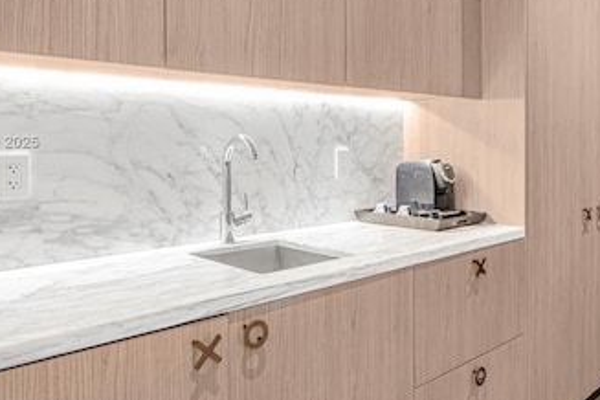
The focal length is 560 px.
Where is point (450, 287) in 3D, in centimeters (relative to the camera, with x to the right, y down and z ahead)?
(49, 28, 179)

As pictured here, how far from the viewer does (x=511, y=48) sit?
2.06m

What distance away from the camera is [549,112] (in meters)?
2.16

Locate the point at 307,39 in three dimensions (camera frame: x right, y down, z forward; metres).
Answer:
(0.03, -0.49, 1.67)

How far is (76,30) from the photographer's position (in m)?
1.32

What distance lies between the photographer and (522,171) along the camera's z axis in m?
2.06

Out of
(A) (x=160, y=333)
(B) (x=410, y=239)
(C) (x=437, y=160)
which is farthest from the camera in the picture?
(C) (x=437, y=160)

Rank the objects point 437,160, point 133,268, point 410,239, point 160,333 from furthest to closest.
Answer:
point 437,160 → point 410,239 → point 133,268 → point 160,333

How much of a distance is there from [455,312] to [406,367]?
27cm

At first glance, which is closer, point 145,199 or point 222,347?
point 222,347

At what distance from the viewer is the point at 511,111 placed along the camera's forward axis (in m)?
2.08

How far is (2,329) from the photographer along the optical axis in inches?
43.7

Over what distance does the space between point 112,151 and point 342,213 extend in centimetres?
94

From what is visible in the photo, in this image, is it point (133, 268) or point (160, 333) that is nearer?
point (160, 333)

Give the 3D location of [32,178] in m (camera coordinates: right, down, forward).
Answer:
(-0.67, -0.06, 1.57)

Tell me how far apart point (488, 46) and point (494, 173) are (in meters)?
0.52

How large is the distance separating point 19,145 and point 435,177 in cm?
141

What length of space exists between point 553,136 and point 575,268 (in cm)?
62

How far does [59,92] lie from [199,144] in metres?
0.43

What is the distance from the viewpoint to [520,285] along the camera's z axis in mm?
2063

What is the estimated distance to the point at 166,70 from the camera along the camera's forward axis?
1531 millimetres

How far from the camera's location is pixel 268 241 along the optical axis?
1.96 m

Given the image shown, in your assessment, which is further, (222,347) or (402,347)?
(402,347)
